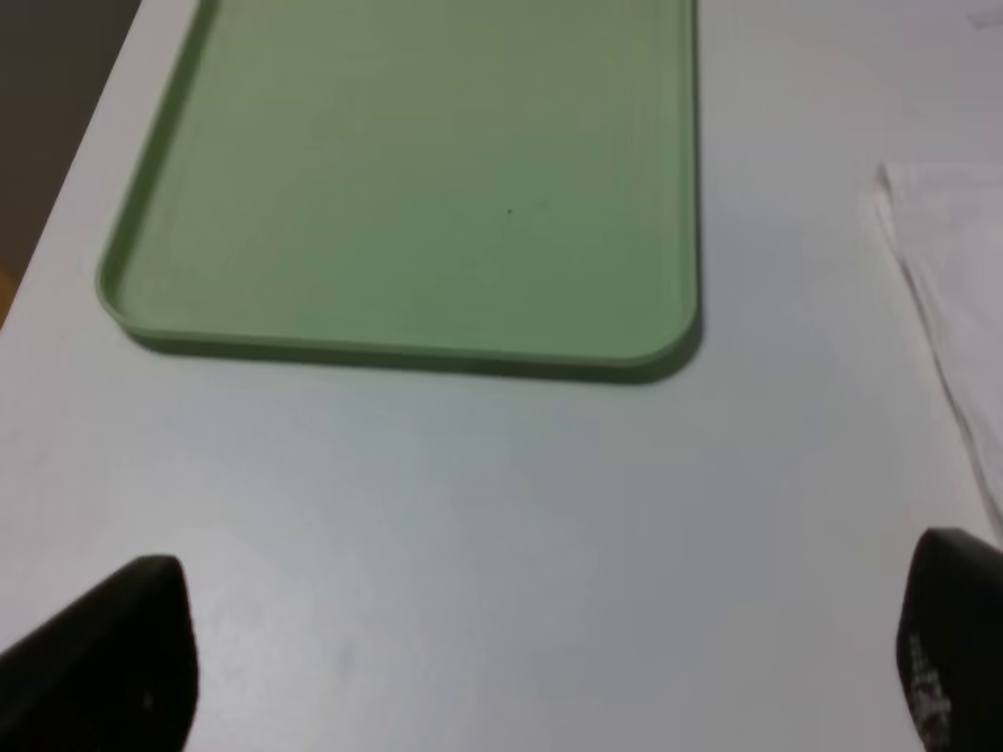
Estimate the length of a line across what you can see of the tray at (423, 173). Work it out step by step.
Physical size ≈ 24.0 cm
Edge pixels: (130, 191), (698, 191)
Apparent size = 698 - 130 = 568 px
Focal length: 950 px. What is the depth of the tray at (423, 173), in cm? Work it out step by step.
Distance from the camera = focal length · physical size / apparent size = 950 · 24.0 / 568 = 40.1 cm
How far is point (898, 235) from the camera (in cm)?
39.1
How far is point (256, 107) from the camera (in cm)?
43.1
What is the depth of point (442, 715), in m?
0.300
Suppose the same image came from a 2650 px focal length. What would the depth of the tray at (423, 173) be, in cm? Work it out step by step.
Distance from the camera = focal length · physical size / apparent size = 2650 · 24.0 / 568 = 112.0 cm
